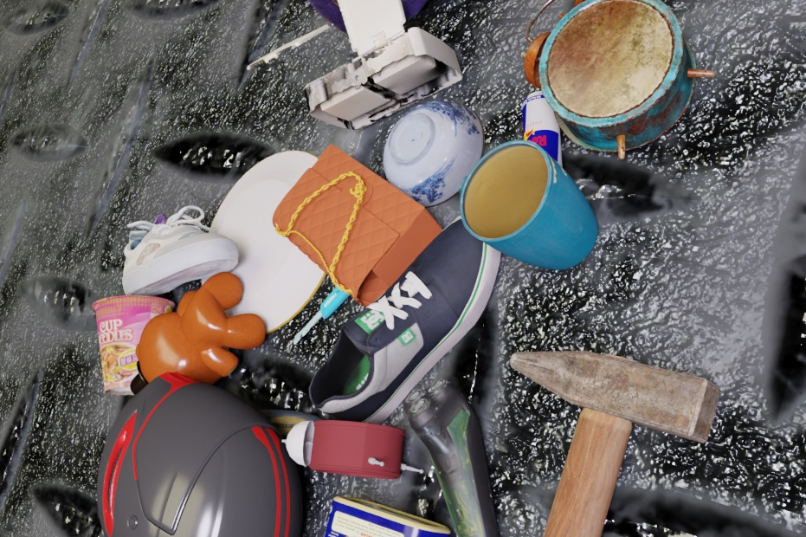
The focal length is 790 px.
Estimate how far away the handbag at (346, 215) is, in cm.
79.7
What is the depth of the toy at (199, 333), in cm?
89.1
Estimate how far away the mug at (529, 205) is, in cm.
65.9
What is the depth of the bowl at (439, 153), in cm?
78.9
